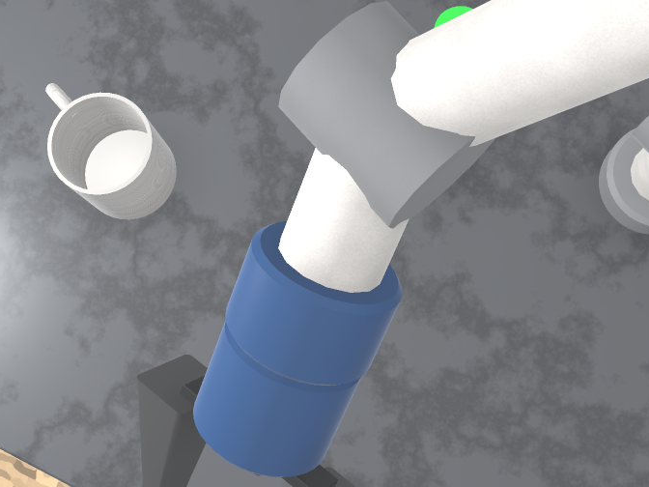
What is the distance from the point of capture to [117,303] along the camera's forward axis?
77.4cm

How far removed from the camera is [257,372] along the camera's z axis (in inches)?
16.54

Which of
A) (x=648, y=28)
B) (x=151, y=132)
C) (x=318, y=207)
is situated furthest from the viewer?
(x=151, y=132)

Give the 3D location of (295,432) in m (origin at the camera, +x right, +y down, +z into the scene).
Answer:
(-0.013, 0.082, 0.431)

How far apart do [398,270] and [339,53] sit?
1.342 ft

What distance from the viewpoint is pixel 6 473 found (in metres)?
1.57

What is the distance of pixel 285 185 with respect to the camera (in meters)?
0.78

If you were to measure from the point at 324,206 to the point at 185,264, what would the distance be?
0.40m

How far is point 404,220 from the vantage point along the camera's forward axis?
15.95 inches

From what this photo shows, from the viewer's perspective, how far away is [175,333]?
2.516 feet

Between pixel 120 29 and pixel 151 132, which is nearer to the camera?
pixel 151 132

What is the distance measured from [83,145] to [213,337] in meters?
0.18

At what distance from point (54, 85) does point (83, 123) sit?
34 mm

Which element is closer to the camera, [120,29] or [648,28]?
[648,28]

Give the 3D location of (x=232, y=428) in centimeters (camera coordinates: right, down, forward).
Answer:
(-4.0, 8.1, 43.5)

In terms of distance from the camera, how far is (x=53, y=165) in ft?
2.31

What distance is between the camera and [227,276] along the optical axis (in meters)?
0.77
